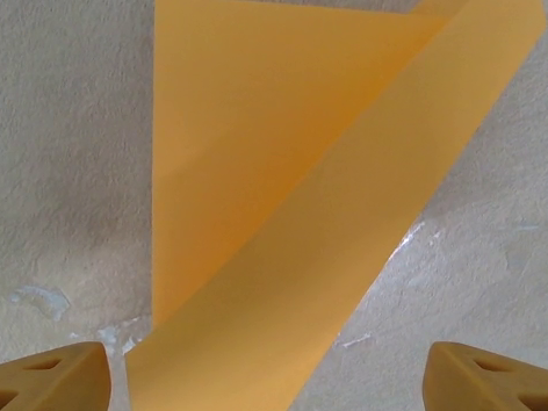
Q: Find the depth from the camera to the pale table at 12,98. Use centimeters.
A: 10.4 cm
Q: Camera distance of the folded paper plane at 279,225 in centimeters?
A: 9.2 cm
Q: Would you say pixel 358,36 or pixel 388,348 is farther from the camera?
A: Pixel 388,348
